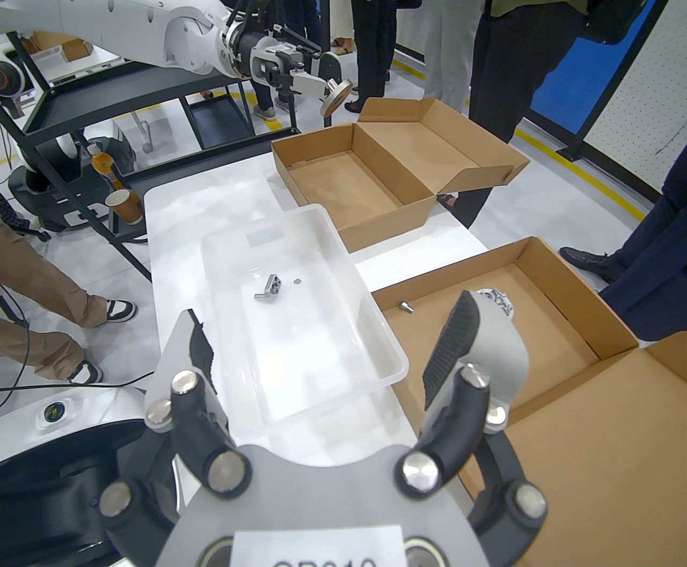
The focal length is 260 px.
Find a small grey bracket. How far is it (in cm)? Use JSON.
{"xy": [272, 286], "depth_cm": 43.7}
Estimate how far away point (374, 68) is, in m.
1.702
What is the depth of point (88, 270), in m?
1.221
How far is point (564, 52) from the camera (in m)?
0.639
